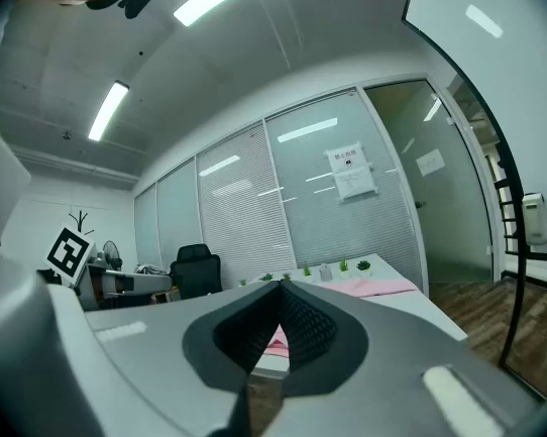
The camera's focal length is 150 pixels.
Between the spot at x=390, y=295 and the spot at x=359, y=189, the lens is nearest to the spot at x=390, y=295.
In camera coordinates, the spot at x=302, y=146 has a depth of 1.4 metres.
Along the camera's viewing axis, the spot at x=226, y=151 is 1.7 metres out.
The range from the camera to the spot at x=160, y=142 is 2.3 metres.
